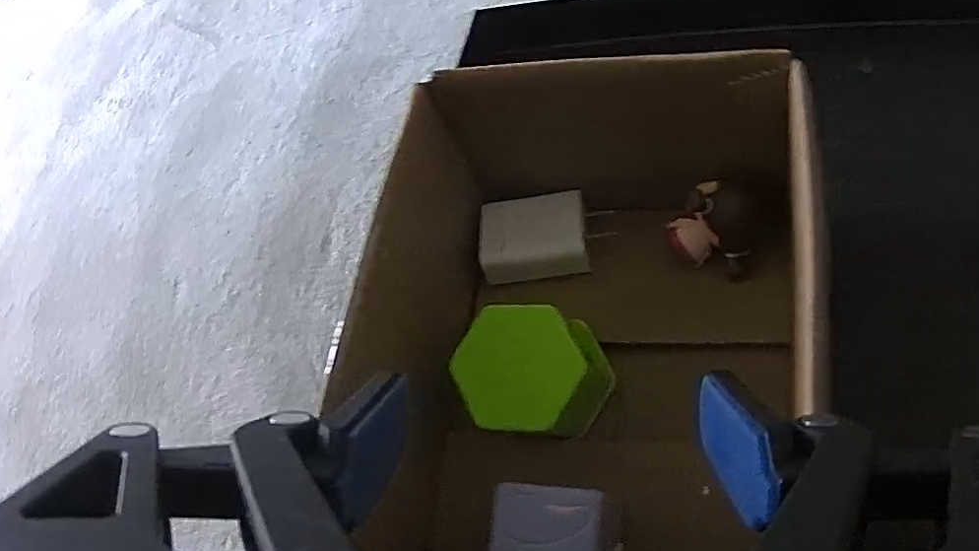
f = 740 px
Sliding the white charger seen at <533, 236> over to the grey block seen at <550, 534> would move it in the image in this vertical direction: down.
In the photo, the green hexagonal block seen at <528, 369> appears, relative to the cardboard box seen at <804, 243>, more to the left.
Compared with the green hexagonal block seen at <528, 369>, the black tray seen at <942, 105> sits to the right in the photo.
